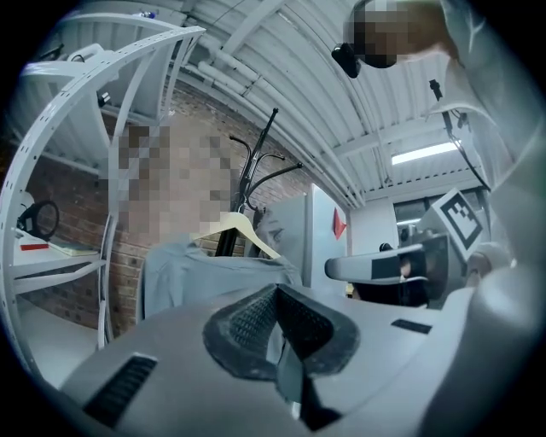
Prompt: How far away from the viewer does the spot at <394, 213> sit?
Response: Maybe 2.47 m.

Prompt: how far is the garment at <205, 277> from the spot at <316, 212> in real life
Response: My estimate is 0.51 m.

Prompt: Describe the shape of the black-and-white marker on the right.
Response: Square

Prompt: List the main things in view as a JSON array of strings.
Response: ["shirt", "clothes hanger", "coat rack", "metal shelving", "brick wall", "ceiling light", "black-and-white marker", "gripper"]

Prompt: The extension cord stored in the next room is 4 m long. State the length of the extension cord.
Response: The extension cord is 4 m long.

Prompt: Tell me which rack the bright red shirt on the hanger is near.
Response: The shirt is grey-blue, not bright red; it's near a black coat rack.

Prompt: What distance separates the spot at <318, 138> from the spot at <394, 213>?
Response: Roughly 2.76 m.

